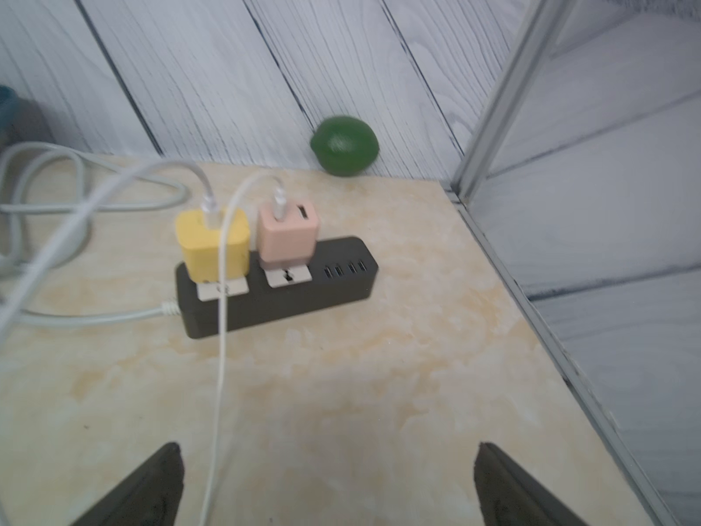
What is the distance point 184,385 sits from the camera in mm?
178

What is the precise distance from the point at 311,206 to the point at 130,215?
7.52 inches

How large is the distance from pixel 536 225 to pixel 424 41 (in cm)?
22.3

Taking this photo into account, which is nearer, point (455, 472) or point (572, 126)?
point (455, 472)

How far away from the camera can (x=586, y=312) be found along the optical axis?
28.2 cm

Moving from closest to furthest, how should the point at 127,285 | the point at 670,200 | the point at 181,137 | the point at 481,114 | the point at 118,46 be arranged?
the point at 127,285, the point at 670,200, the point at 118,46, the point at 181,137, the point at 481,114

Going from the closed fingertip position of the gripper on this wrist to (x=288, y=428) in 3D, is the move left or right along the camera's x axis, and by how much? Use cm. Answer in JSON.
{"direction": "left", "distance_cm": 3.3}

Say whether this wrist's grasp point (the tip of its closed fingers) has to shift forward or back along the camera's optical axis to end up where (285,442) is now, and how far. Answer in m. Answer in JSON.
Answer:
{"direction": "forward", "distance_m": 0.078}

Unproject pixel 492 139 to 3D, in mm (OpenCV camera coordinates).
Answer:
(174, -142, 386)

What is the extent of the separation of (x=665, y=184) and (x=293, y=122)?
0.35 meters

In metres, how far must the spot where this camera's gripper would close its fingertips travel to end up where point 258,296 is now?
0.12

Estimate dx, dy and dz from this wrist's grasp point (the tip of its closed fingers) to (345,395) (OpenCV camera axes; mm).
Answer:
(2, 30, 106)

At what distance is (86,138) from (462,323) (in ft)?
1.50

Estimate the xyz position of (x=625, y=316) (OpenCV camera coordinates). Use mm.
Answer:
(230, 43, 262)

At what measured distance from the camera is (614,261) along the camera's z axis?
0.908 ft

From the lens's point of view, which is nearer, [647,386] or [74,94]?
[647,386]

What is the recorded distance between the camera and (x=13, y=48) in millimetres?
280

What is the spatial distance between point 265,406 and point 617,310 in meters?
0.30

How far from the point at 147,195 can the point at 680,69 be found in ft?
1.58

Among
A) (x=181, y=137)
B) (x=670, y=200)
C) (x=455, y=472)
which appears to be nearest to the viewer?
(x=455, y=472)

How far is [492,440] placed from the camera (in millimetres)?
203

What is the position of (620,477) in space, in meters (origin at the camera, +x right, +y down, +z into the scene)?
(0.187, 0.139, 0.211)

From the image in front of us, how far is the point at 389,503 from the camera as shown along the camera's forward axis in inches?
6.39

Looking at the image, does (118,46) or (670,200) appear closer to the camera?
(670,200)

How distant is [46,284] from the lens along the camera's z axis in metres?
0.20

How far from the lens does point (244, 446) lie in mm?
164

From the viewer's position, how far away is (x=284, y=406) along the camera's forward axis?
0.18 meters
